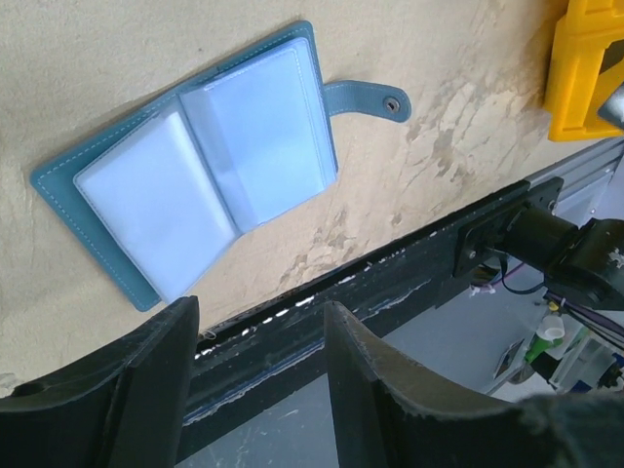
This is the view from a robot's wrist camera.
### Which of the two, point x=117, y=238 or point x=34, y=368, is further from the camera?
point x=34, y=368

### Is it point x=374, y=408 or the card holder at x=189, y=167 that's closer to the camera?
point x=374, y=408

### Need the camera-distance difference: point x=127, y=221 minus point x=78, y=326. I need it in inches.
-1.4

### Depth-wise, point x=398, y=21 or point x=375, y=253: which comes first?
point x=398, y=21

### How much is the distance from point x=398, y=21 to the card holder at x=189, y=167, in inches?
6.4

